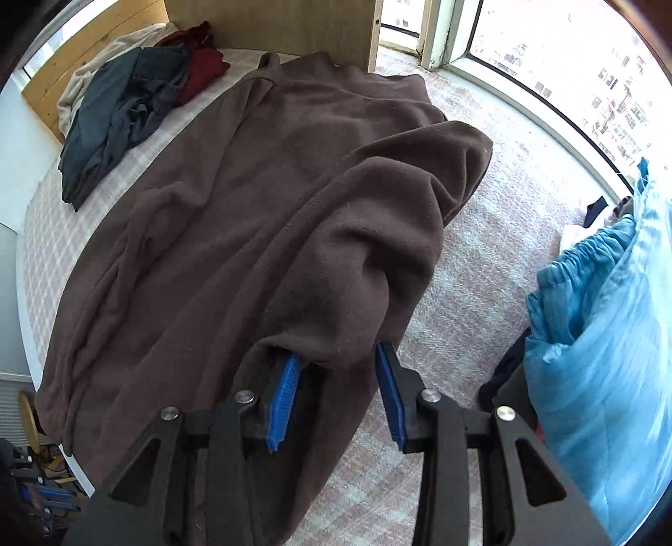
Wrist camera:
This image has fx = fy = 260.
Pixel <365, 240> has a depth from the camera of 4.5 in.
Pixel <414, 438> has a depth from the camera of 2.4 in.
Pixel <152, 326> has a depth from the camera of 6.1 in.
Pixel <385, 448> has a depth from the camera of 5.9 in.
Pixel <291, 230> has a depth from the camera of 5.3 in.
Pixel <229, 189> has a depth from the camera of 7.1 in.
